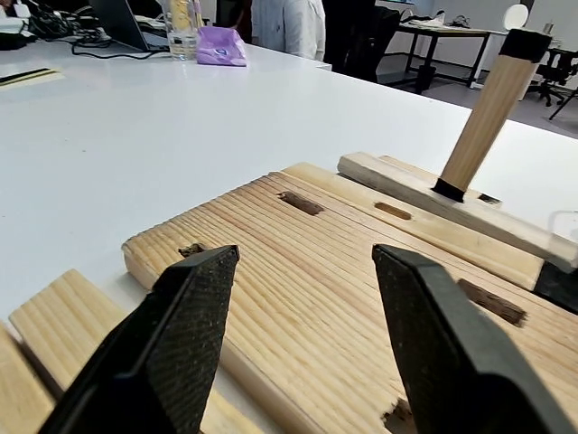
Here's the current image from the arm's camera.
(1) For this image, determine the depth of the point at column 268, row 271. Report lengths in cm. Roughly is fine.
Solution: 17 centimeters
(2) The point at column 456, row 202: more than 19 centimeters from the lens or not?
Solution: Yes
(3) How much more remote from the camera is the point at column 374, row 227 than the point at column 32, row 414 (cm)? Roughly is fine.
Solution: 10 centimeters
(4) Need to know the nearer one: the point at column 458, row 204 or the point at column 381, row 393.
Solution: The point at column 381, row 393
(5) So how far away from us is the point at column 354, row 226 in this picture (cm)? Roughly is fine.
Solution: 21 centimeters
(6) Let me check the distance from the point at column 381, row 393 to the point at column 32, row 414. Report lengths in cm. Roughly is fine.
Solution: 14 centimeters
